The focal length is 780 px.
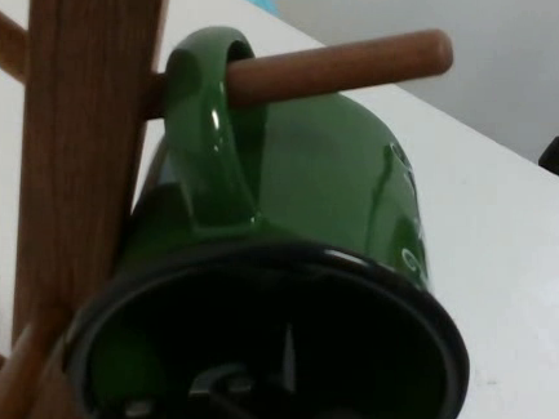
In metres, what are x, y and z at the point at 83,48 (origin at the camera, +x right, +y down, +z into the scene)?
(-0.035, -0.029, 0.144)

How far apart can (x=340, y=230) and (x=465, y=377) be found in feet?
0.152

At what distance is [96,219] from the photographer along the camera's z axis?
0.577ft

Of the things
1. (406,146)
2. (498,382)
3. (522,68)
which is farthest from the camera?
(522,68)

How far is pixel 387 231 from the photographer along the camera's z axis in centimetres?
16.7

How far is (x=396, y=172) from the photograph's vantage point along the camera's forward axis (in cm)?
19.6

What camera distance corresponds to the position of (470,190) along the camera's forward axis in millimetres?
596

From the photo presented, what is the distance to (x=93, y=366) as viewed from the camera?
180 millimetres

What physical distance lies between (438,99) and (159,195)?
3.064 ft

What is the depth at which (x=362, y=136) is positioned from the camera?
196 millimetres

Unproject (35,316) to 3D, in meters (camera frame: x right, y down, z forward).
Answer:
(-0.059, 0.026, 0.197)

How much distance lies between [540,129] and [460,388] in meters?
0.931

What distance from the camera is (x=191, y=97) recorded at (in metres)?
0.153

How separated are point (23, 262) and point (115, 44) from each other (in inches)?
2.79

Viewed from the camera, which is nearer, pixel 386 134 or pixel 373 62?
pixel 373 62

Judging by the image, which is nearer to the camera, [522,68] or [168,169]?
[168,169]

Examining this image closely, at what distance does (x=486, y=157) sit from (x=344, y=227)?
1.627ft

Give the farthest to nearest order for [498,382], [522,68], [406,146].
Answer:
[522,68] > [406,146] > [498,382]

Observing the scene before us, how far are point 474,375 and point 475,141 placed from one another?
0.232 m

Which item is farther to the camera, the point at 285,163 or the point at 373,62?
the point at 285,163

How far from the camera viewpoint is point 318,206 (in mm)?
163

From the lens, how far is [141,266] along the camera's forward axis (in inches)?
6.23

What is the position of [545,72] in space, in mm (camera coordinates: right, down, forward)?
(339, -175, 983)
